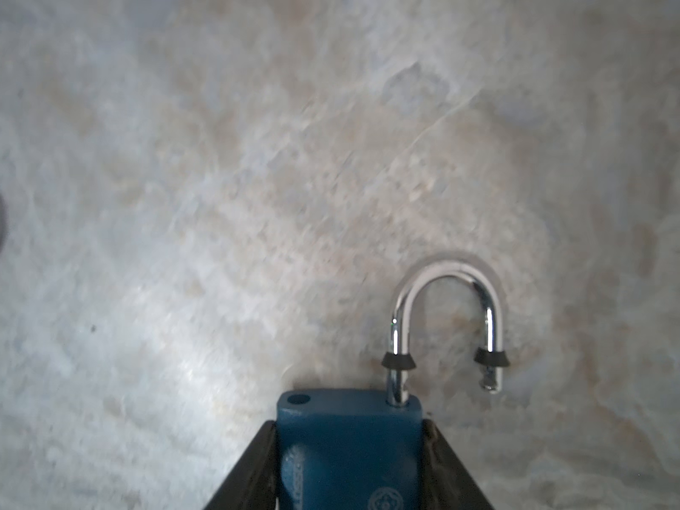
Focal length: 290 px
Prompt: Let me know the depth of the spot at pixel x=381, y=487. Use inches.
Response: 3.0 in

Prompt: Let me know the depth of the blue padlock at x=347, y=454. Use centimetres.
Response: 7.7 cm

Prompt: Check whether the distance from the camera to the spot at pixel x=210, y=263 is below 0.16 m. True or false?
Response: True

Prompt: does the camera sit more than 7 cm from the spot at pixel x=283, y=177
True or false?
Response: True

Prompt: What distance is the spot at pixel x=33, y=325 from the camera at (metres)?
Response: 0.096 m

